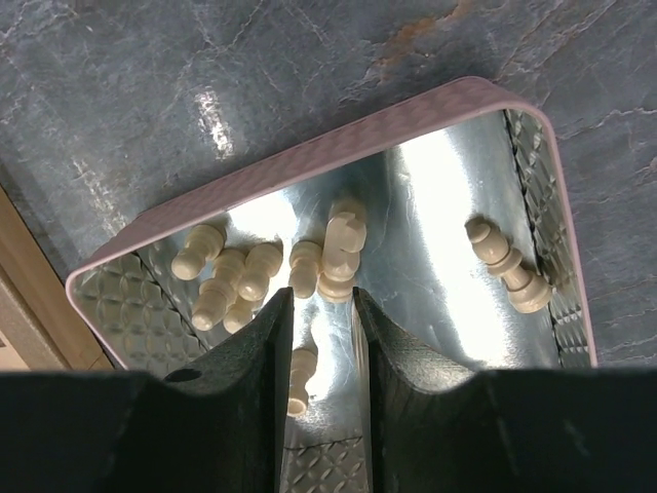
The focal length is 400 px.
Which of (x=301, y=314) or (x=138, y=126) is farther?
(x=301, y=314)

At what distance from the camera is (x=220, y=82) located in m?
0.154

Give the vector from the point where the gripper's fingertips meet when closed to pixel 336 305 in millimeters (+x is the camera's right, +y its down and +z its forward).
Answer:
(7, 10, 47)

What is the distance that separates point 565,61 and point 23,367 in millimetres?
280

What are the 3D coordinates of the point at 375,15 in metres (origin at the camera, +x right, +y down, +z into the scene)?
(0.017, -0.080, 0.138)

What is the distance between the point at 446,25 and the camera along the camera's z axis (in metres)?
0.138

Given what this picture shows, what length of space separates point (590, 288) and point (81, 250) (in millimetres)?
244

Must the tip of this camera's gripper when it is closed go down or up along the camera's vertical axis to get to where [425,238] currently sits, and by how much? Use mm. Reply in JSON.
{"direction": "up", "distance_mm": 22}

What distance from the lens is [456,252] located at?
0.175 metres

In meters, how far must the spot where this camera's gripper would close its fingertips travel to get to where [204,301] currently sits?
0.046

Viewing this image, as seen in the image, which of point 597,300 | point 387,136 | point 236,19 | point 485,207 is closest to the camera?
point 387,136

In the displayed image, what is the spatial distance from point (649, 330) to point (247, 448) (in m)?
0.209

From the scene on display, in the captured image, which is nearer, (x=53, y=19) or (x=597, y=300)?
(x=53, y=19)

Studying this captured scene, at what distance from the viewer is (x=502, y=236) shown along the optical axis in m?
0.158

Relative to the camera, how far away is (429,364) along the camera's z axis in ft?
0.260

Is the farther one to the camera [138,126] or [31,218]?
[31,218]

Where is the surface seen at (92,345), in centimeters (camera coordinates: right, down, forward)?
(-13.0, 5.5, 22.2)

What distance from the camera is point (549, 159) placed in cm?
11.6

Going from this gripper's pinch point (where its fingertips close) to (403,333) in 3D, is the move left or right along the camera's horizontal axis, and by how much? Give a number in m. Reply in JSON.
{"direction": "right", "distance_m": 0.021}

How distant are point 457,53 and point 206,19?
9.1 cm

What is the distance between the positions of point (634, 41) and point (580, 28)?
0.75 inches

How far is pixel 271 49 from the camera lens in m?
0.147

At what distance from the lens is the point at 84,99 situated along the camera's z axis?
162 millimetres

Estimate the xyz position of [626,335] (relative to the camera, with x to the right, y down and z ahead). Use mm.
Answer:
(145, 43, 192)

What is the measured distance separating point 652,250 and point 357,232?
128mm

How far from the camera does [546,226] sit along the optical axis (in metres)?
0.146

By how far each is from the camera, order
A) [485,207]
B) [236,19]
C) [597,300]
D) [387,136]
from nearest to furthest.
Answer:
[387,136] < [236,19] < [485,207] < [597,300]
